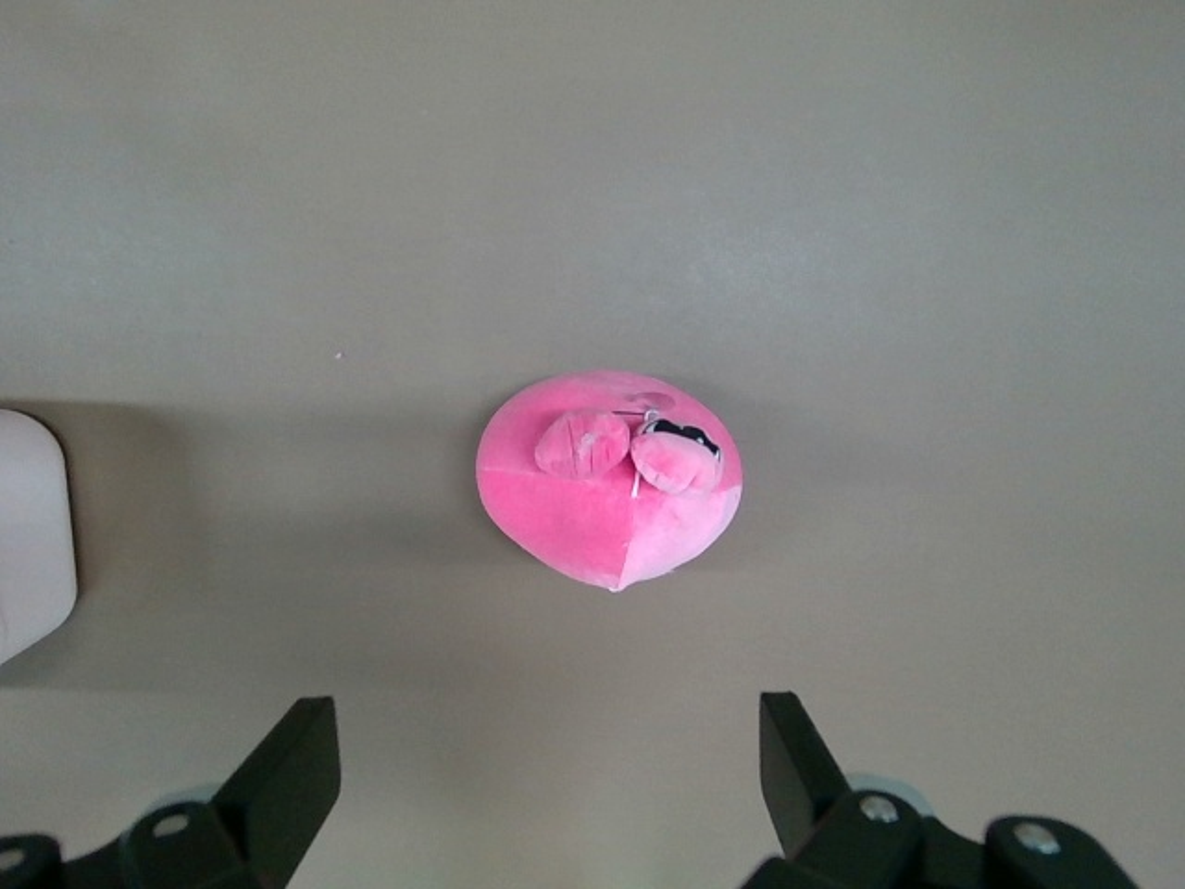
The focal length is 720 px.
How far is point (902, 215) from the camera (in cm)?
54.5
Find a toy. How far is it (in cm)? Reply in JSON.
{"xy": [611, 478], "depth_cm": 42.8}
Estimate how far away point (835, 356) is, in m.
0.564
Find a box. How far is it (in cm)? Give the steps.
Pixel: (28, 538)
Edge pixels: (39, 421), (39, 639)
Apparent size = 639 − 421 = 218 px
Actual size ≈ 17.4 cm
Distance = focal length × actual size ÷ apparent size = 720 × 17.4 ÷ 218 = 57.5 cm
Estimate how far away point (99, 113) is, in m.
0.552
